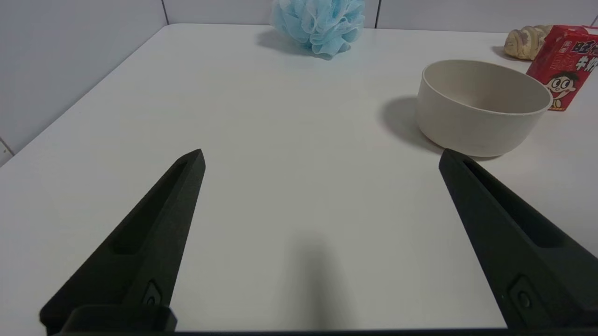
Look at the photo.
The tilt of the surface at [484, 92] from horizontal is 89 degrees.
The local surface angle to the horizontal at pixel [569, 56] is 87 degrees.
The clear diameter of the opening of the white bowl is 0.11 m.
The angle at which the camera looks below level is 42 degrees.
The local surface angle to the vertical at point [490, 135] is 12 degrees.
